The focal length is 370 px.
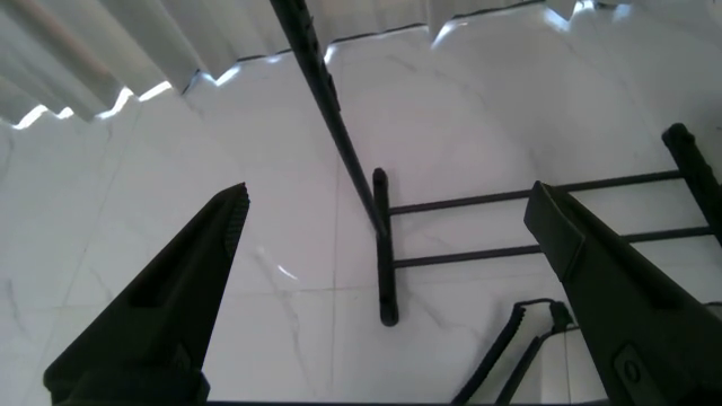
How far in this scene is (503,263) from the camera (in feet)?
2.71

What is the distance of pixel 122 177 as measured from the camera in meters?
1.19

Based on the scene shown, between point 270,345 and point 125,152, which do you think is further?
point 125,152

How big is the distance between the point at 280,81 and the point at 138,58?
0.50 metres

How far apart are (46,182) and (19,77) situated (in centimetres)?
37.4

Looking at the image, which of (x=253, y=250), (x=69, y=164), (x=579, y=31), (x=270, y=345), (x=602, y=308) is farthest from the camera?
(x=69, y=164)

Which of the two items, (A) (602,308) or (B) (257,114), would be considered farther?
(B) (257,114)

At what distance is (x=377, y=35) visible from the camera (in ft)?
4.14

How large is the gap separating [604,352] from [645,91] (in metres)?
1.10

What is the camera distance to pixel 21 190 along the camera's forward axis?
125.8 cm

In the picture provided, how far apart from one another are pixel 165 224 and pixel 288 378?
0.59 m

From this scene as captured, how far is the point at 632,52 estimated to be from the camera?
3.393 feet

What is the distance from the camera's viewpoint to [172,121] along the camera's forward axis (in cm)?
127.5

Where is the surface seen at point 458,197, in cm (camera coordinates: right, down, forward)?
(24.8, -1.7, 92.6)

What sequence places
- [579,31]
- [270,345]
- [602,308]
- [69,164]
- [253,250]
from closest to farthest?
[602,308], [270,345], [253,250], [579,31], [69,164]

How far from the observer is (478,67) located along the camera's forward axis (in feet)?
3.68

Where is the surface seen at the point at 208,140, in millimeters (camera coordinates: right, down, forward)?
(-498, -211, 1197)

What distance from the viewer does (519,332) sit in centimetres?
74.9

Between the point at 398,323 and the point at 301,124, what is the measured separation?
2.201ft

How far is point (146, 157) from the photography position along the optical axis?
1217 millimetres

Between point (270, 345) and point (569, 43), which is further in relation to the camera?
point (569, 43)

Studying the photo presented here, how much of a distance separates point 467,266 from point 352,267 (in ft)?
0.88

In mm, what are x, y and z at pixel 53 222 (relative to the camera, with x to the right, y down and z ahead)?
(-982, 57, 1160)
